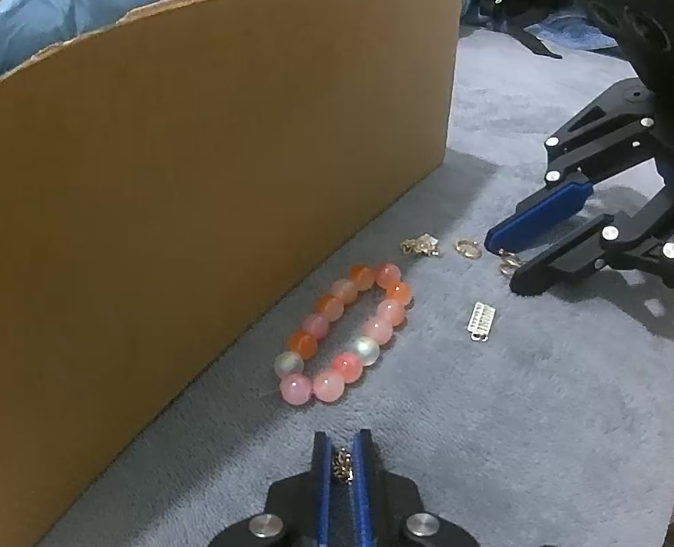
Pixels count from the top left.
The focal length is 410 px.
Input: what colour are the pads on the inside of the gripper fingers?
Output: they're blue.
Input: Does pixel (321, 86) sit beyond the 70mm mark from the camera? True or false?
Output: true
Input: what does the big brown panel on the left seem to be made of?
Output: it looks like it's made of cardboard.
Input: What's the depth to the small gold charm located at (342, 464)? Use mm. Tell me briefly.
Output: About 109mm from the camera.
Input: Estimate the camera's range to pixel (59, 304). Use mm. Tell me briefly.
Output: About 80mm.
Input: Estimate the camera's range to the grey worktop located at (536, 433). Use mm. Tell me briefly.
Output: 116mm or so.
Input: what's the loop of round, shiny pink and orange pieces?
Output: a beaded bracelet
